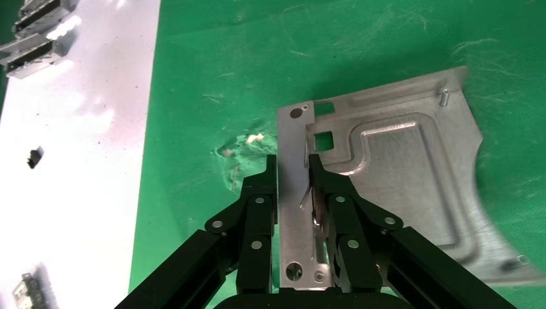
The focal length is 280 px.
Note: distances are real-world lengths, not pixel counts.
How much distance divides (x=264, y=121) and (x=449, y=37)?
0.15 meters

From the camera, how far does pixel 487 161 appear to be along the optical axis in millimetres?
178

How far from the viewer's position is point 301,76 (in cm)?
23.2

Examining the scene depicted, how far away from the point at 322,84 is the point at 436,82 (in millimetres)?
81

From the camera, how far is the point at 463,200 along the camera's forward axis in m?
0.17

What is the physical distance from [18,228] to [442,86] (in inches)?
17.46

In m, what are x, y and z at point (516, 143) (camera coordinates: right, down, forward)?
(0.153, -0.009, 0.175)

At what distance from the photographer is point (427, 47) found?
0.20 meters

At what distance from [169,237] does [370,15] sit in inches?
9.88

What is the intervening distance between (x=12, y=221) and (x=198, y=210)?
0.25 m

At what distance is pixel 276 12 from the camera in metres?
0.25

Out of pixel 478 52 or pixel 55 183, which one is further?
pixel 55 183

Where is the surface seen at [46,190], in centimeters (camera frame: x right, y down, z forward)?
(-25.6, 3.7, 31.2)

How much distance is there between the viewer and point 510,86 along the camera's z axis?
18.2cm

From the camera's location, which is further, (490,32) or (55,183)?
(55,183)

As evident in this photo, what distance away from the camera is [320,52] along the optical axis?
0.23 meters

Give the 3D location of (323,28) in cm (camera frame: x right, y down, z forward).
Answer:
(4.2, -11.0, 23.5)

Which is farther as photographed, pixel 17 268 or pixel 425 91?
pixel 17 268

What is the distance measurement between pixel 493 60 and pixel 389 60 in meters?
0.07

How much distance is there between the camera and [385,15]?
219mm

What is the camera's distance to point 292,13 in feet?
0.81
